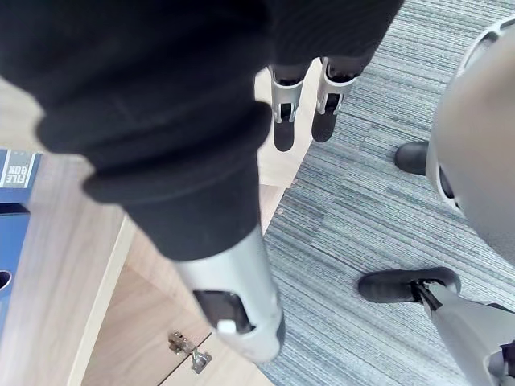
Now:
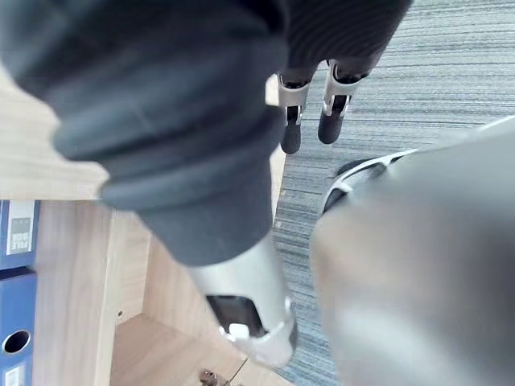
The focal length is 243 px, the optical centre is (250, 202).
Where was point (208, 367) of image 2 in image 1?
[178, 329]
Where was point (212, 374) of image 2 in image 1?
[181, 337]
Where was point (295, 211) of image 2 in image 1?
[300, 202]
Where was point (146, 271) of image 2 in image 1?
hidden
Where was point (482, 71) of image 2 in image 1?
out of view
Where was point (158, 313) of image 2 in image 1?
[137, 264]
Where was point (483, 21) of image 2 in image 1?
out of view
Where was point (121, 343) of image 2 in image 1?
hidden
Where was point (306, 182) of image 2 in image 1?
[320, 176]
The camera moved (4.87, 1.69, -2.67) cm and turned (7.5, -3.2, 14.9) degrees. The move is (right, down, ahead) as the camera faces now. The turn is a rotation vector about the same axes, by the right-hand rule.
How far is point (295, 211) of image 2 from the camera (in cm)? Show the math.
In image 1: (300, 202)
Lens distortion: small
Corrected for the turn = (300, 202) rotated by (-7.5, 3.2, -14.9) degrees = (317, 219)
Disparity in x = 317 - 295 = 22 px
Pixels from centre = 317 - 250 = 67 px
Depth = (focal length * move right - pixels from centre * move ahead) / disparity = (243 * 4.87 - 67 * (-2.67)) / 22 = (1183.41 - (-178.89)) / 22 = 1362.3 / 22 = 61.9 cm
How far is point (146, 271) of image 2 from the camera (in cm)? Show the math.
In image 1: hidden, so can't triangulate
Estimated depth ≈ 71.2 cm
